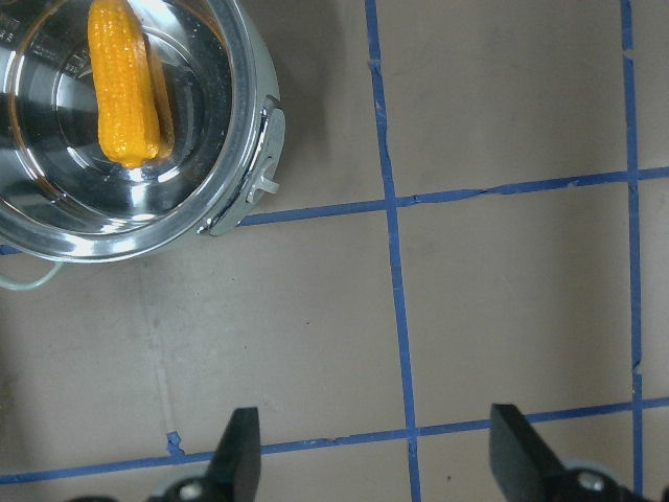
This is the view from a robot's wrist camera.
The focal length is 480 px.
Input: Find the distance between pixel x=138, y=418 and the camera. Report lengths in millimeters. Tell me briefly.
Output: I'd say 490 mm.
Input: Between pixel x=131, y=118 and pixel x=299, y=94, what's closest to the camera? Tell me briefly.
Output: Pixel x=131, y=118, I think.
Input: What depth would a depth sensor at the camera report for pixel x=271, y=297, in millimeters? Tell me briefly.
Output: About 476 mm.
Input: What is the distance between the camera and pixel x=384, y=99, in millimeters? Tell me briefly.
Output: Estimated at 453 mm.
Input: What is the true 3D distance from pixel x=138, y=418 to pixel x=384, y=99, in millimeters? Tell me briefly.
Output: 399 mm
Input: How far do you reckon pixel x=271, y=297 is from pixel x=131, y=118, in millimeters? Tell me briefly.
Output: ~204 mm
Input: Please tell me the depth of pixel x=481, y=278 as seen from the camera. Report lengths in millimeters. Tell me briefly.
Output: Maybe 478 mm.
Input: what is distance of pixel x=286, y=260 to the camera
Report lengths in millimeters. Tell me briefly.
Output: The camera is 471 mm from pixel x=286, y=260.
